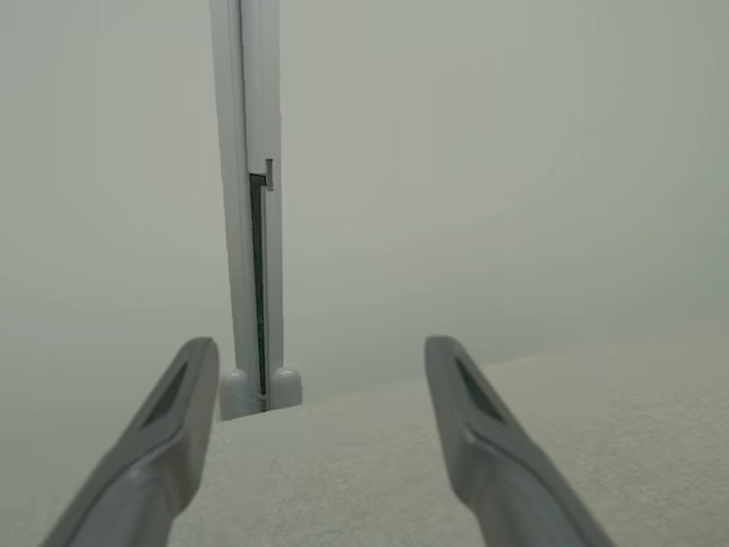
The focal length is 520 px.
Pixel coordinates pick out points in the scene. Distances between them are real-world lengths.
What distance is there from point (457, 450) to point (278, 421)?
11.12 inches

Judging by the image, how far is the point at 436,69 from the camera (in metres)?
0.634

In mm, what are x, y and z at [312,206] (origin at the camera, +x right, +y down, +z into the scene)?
(-60, -78, 620)

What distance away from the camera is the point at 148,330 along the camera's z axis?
590mm

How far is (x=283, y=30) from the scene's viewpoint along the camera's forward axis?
55.4 cm

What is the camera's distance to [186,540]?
238mm

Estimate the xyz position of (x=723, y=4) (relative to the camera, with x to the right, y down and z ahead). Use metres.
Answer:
(0.514, -0.385, 0.780)

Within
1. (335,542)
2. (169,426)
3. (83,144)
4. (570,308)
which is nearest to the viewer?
(169,426)

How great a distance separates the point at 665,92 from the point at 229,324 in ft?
2.298

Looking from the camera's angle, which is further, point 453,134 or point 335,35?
point 453,134

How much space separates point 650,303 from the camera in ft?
3.006

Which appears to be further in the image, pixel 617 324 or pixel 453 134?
pixel 617 324

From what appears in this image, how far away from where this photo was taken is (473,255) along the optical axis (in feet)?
2.411

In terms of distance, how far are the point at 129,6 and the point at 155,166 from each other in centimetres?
15.0

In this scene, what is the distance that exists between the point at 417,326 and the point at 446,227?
0.463 ft

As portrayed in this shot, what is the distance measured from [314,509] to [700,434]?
26.2cm

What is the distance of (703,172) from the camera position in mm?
871

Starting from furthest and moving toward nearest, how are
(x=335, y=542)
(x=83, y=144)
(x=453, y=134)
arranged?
(x=453, y=134) → (x=83, y=144) → (x=335, y=542)

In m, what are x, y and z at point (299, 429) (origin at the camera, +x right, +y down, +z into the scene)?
(-0.042, 0.104, 0.338)

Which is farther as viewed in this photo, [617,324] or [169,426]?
[617,324]

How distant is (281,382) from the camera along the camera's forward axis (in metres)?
0.664

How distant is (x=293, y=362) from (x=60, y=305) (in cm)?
28.1

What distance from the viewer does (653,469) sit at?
30.3 cm
